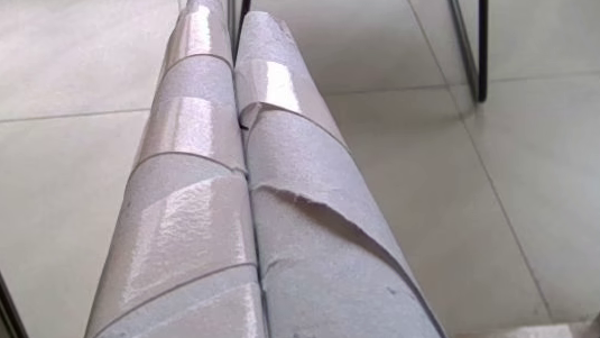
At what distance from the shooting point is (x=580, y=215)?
150.7 cm

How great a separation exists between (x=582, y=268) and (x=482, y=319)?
0.22m

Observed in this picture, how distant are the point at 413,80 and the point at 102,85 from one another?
27.66 inches

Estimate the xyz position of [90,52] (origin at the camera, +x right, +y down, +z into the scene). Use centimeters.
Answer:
(-50.4, -27.6, 166.4)

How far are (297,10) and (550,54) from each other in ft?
1.94

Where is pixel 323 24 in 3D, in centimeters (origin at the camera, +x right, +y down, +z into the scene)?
(4.6, -35.3, 179.4)

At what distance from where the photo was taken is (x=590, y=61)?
1790 mm

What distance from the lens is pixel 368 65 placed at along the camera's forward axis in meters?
1.71

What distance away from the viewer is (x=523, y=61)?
1.77m

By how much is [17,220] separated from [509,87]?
1103 millimetres

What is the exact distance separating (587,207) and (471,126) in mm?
269

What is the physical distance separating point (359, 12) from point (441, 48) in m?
0.22

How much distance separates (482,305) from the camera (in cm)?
136.4

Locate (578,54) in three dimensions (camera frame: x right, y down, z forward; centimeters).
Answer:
(62.6, -26.9, 180.3)

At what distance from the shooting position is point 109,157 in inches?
58.28

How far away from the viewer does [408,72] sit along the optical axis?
5.631ft

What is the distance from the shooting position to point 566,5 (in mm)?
1914

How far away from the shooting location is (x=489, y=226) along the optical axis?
4.829ft
